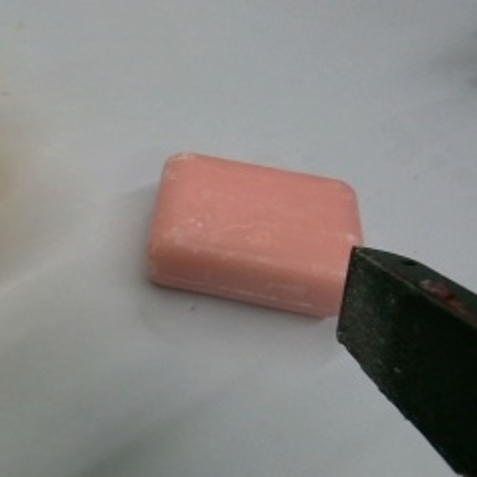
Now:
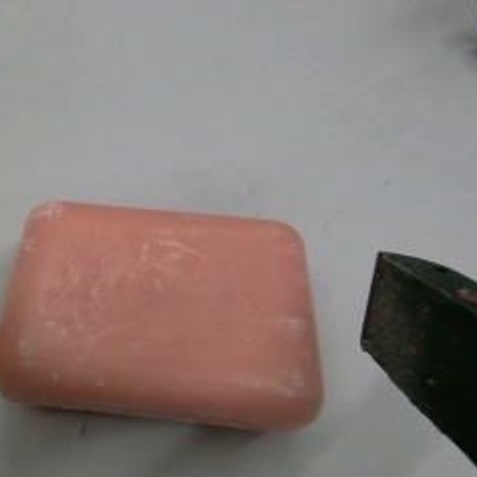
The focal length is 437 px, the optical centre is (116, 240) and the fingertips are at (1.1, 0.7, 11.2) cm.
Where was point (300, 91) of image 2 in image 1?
[354, 106]
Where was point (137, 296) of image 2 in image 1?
[248, 211]
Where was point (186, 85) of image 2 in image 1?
[267, 93]
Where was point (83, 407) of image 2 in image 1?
[202, 282]
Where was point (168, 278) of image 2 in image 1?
[268, 203]
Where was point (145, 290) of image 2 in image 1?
[253, 208]
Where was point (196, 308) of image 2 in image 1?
[286, 222]
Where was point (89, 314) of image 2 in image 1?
[217, 217]
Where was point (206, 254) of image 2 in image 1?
[292, 193]
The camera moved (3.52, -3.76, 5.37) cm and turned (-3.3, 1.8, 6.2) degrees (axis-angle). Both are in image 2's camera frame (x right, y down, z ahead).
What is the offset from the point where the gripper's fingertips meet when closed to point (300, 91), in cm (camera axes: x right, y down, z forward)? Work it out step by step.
Same point in image 1: (354, 106)
Lens distortion: small
Without the rotation = (354, 106) rotated by (3.3, -1.8, -6.2) degrees = (324, 56)
Disparity in y = 56 - 91 = -35 px
Pixels from centre = 56 - 240 = -184 px
Depth = (focal length * move down - pixels from centre * move ahead) / disparity = (437 * (-3.76) - (-184) * 5.37) / (-35) = (-1643.12 - (-988.08)) / (-35) = -655.04 / (-35) = 18.7 cm
Right of the camera = (x - centre x) * depth / focal length = (300 - 116) * 18.7 / 437 = 7.9 cm
Down from the camera = (y - centre y) * depth / focal length = (91 - 240) * 18.7 / 437 = -6.4 cm
Offset = (right, down, depth) - fingertips = (7.9, -6.4, 18.7) - (1.1, 0.7, 11.2) = (6.8, -7.1, 7.5) cm
Would the fingertips close on that exact spot? no
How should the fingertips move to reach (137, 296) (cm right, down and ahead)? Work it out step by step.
Same point in image 1: (248, 211)
Lens distortion: small
Without the rotation = (248, 211) rotated by (3.3, -1.8, -6.2) degrees = (229, 173)
Disparity in y = 173 - 296 = -123 px
Pixels from centre = 173 - 240 = -67 px
Depth = (focal length * move down - pixels from centre * move ahead) / disparity = (437 * (-3.76) - (-67) * 5.37) / (-123) = (-1643.12 - (-359.79)) / (-123) = -1283.33 / (-123) = 10.4 cm
Right of the camera = (x - centre x) * depth / focal length = (137 - 116) * 10.4 / 437 = 0.5 cm
Down from the camera = (y - centre y) * depth / focal length = (296 - 240) * 10.4 / 437 = 1.3 cm
Offset = (right, down, depth) - fingertips = (0.5, 1.3, 10.4) - (1.1, 0.7, 11.2) = (-0.6, 0.6, -0.8) cm
Would the fingertips close on that exact spot? yes
